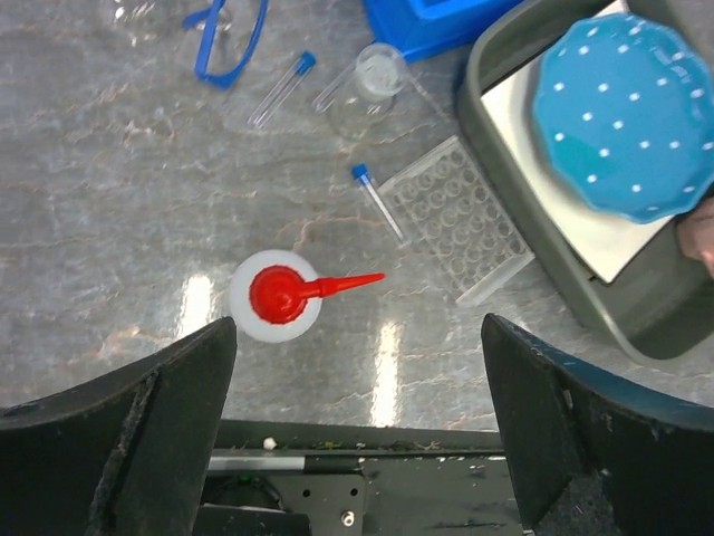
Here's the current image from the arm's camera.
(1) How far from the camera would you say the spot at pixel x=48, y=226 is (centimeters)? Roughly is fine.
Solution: 33 cm
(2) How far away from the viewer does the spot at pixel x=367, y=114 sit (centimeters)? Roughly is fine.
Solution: 35 cm
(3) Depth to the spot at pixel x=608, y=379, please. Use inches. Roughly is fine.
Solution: 4 in
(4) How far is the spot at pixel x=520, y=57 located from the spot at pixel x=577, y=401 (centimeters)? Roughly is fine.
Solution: 45 cm
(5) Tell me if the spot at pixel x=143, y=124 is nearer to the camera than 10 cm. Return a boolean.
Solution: False
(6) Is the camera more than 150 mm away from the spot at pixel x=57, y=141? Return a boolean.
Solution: True
